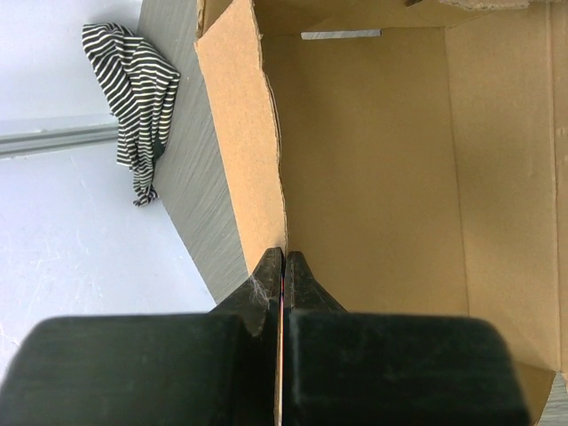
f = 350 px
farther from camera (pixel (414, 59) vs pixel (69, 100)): pixel (69, 100)
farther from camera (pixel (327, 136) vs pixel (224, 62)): pixel (327, 136)
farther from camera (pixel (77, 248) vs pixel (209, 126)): pixel (77, 248)
